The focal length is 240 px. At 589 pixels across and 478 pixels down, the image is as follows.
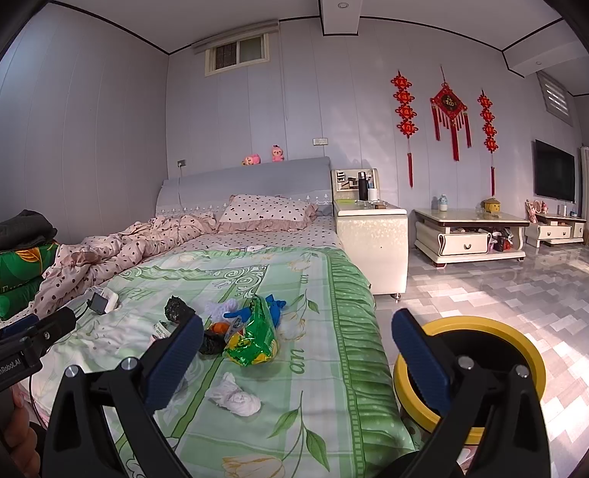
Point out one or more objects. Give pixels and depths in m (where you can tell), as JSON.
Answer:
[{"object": "cream nightstand", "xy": [373, 240], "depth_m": 1.395}, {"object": "bed", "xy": [328, 294], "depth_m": 0.581}, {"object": "grey headboard", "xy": [251, 179], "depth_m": 2.305}, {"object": "tiled floor", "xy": [527, 290]}, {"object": "low cabinet", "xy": [469, 236], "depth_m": 1.737}, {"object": "small high window", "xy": [239, 53]}]

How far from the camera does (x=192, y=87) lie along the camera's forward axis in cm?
239.2

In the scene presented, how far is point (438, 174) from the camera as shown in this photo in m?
2.27

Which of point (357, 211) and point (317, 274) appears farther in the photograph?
point (357, 211)

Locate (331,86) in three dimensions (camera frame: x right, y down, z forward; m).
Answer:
(0.402, -1.711, 2.217)

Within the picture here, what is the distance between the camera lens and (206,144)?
100.73 inches

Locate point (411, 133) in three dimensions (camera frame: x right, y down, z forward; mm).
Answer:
(1304, -1196, 2211)

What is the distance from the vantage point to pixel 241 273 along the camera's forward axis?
0.83 m

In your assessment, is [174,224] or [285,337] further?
[174,224]

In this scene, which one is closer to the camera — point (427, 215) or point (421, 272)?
point (421, 272)

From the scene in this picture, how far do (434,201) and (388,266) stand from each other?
1512 mm

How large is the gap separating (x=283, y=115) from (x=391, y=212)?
1719mm

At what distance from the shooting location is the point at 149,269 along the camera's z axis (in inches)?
34.81

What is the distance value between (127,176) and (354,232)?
2.28 meters

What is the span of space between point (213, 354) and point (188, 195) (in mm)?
2350

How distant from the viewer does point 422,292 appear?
150.4 cm

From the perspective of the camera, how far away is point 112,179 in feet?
5.74

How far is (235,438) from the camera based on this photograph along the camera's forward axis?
7.93 inches
